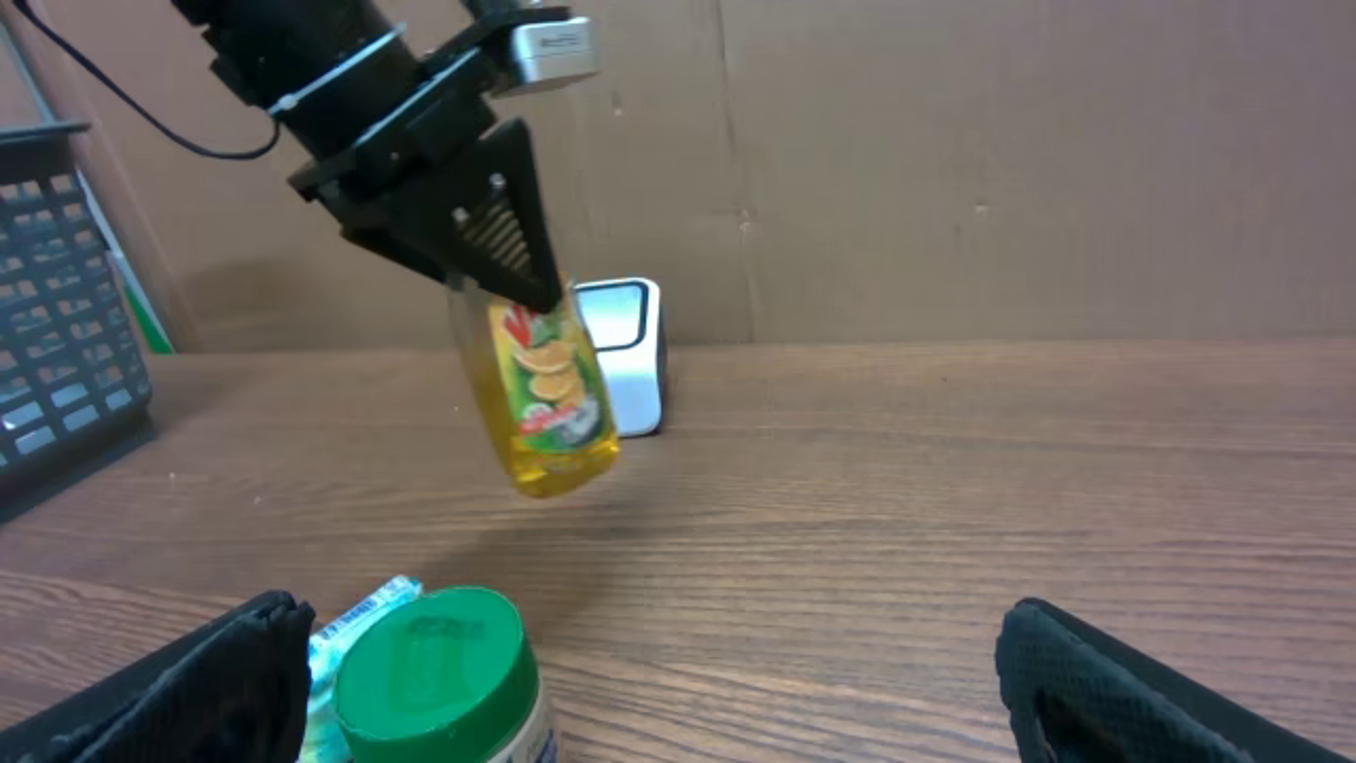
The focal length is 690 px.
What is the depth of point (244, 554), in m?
0.455
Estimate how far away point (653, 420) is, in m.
0.515
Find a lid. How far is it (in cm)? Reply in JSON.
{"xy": [435, 687], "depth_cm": 22.4}
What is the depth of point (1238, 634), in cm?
29.1
